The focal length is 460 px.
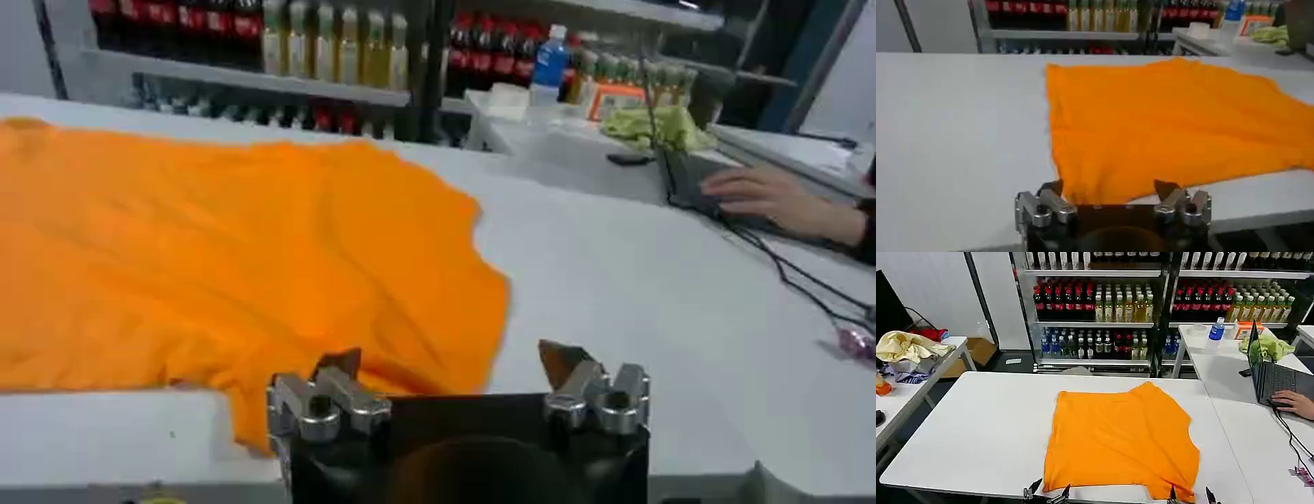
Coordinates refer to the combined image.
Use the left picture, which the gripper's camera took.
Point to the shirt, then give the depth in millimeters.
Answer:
[219,245], 394 millimeters

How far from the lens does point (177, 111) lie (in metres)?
1.323

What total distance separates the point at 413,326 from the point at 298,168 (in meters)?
0.329

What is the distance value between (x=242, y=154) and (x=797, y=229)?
0.756 m

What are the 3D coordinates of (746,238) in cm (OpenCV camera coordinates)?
(40.4, -3.1, 59.9)

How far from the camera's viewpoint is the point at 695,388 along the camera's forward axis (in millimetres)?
331

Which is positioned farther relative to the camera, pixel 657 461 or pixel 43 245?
pixel 43 245

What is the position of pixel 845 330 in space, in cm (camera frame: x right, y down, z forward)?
(36.9, 6.4, 41.2)

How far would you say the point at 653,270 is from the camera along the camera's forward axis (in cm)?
48.8

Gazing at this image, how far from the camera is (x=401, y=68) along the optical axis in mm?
1362

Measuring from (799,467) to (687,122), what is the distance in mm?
899

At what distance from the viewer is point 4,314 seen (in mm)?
288

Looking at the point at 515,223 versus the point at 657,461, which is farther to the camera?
the point at 515,223

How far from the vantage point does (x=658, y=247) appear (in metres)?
0.545

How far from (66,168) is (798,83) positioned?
117.08 inches

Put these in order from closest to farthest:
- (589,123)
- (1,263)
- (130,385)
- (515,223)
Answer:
(130,385)
(1,263)
(515,223)
(589,123)

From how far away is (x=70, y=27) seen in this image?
3.842 ft

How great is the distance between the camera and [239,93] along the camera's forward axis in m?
1.506
